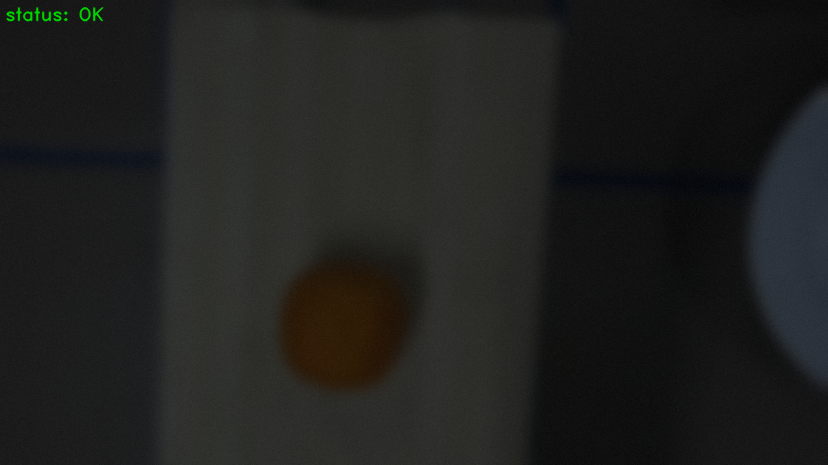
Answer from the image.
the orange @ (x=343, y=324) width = 0.075 m
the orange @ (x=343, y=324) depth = 0.435 m
